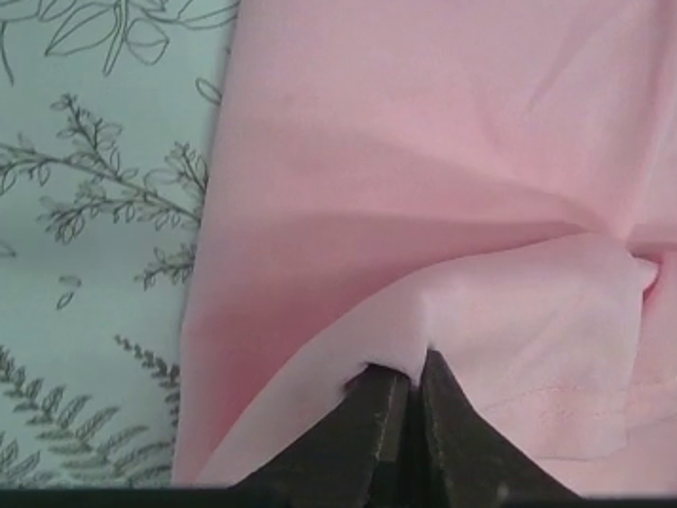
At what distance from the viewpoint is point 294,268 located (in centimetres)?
19.4

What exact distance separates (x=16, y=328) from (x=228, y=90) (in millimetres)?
80

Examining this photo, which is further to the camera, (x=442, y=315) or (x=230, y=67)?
(x=230, y=67)

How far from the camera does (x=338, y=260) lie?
7.69 inches

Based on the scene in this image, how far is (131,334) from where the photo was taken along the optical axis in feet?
0.656

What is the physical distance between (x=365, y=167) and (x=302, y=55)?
0.102 feet

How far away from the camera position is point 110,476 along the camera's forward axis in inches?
8.40

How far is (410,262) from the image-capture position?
0.197 m

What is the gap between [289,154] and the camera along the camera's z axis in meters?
0.186

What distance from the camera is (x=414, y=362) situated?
0.434 ft

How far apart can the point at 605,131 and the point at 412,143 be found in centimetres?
5.5

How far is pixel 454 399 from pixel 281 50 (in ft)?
0.333

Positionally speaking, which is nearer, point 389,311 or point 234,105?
point 389,311

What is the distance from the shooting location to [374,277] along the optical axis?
0.647 feet

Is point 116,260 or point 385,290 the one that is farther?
point 116,260

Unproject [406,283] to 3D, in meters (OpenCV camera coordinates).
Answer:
(0.015, 0.006, 0.161)

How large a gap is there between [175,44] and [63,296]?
0.225 ft

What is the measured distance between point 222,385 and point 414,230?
0.065 m

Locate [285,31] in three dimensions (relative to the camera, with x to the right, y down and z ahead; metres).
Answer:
(-0.012, -0.052, 0.177)

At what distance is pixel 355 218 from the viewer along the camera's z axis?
19.3 cm

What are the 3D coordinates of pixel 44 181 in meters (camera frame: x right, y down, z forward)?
(-0.068, -0.017, 0.182)
